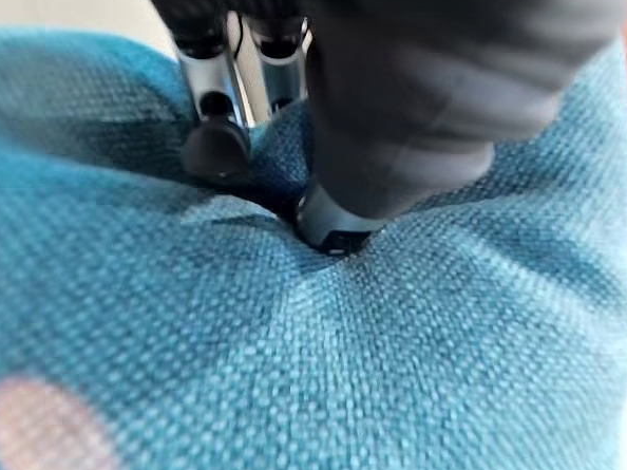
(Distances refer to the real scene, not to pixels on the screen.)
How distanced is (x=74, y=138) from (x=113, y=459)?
74 mm

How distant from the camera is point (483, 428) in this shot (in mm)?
68

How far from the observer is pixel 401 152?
0.06m

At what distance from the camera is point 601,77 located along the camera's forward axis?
0.321 feet

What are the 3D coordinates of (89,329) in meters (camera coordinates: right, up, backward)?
(-0.041, -0.017, -0.060)

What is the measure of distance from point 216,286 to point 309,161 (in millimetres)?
52

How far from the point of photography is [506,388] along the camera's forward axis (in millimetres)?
72

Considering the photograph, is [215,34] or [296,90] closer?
[215,34]

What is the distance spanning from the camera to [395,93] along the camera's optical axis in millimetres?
53

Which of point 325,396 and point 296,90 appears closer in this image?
point 325,396

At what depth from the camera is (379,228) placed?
9.1cm

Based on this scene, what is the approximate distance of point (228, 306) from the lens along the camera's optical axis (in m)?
0.07

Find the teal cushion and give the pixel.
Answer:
(401, 355)

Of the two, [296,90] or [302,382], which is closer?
[302,382]

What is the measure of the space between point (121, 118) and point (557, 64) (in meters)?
0.10

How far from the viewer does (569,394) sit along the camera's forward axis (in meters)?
0.07

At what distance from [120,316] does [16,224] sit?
26 mm

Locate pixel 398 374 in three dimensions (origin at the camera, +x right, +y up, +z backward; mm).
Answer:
(19, -31, -71)
